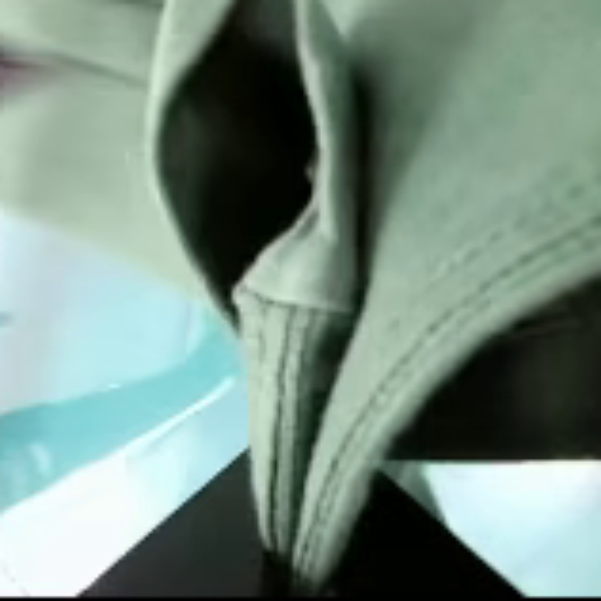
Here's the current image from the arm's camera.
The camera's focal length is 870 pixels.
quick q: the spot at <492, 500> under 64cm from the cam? Yes.
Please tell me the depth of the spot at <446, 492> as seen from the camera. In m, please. 0.373m.
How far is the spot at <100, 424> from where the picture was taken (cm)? 54.2cm.
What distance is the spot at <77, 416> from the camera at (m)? 0.559m.
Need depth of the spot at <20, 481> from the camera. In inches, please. 24.6in.
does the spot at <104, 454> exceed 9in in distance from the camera Yes.
